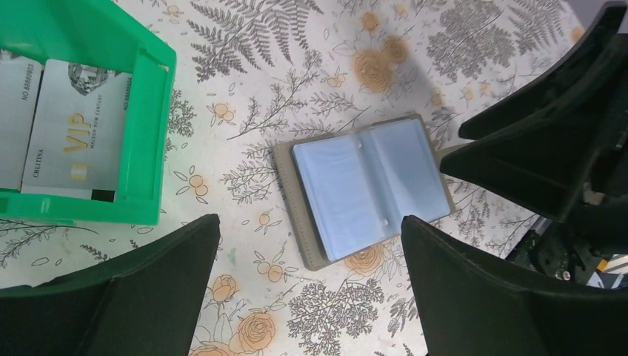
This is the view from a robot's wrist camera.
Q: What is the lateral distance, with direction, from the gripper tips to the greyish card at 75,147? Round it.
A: 6 inches to the left.
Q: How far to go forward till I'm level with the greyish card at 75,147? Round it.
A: 3 inches along the approach axis.
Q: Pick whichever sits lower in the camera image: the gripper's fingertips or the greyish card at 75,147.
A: In the camera image, the gripper's fingertips appear lower than the greyish card at 75,147.
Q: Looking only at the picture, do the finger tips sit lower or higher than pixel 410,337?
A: The finger tips are higher in the picture.
